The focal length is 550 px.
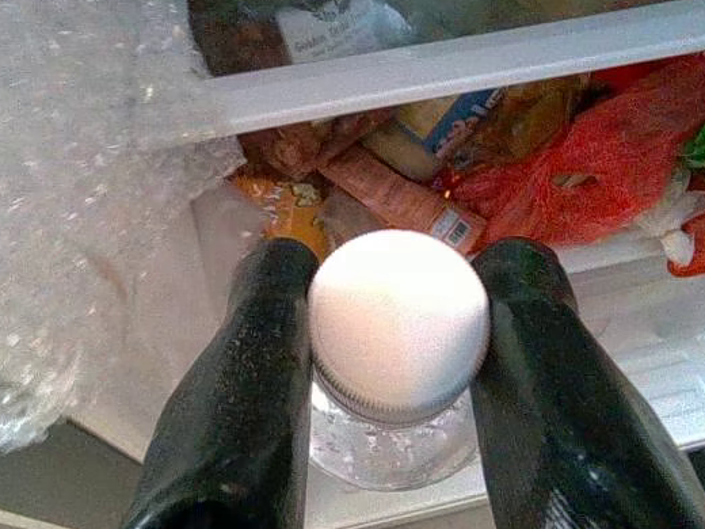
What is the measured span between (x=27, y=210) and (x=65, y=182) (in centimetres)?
1.7

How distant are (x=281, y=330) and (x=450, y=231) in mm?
369

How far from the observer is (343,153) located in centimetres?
42.9

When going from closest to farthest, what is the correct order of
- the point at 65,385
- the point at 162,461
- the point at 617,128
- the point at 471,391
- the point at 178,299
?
the point at 162,461, the point at 471,391, the point at 65,385, the point at 178,299, the point at 617,128

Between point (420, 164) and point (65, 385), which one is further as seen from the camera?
point (420, 164)

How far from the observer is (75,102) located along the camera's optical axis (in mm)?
159

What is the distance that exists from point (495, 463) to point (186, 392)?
0.148 feet

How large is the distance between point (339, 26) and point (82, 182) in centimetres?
21.1

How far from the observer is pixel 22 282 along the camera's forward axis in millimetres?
145

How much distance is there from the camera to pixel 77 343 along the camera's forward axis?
0.170 meters

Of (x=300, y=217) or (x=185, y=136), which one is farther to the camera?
(x=300, y=217)

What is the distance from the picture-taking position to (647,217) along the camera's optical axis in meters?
0.421

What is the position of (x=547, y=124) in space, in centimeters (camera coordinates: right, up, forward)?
(14.9, 10.7, 42.1)

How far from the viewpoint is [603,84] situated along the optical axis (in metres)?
0.411

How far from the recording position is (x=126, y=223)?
196 millimetres

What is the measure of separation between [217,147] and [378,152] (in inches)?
8.37

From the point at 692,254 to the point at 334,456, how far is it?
1.381 ft

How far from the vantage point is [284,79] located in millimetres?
259

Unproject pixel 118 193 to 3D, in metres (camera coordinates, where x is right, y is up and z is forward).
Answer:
(-0.080, 0.024, 0.187)

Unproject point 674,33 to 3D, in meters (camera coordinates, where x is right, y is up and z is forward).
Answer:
(0.160, 0.115, 0.272)

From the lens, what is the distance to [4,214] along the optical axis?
13.8cm

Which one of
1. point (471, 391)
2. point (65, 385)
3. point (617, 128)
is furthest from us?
point (617, 128)

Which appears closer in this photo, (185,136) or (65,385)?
(65,385)
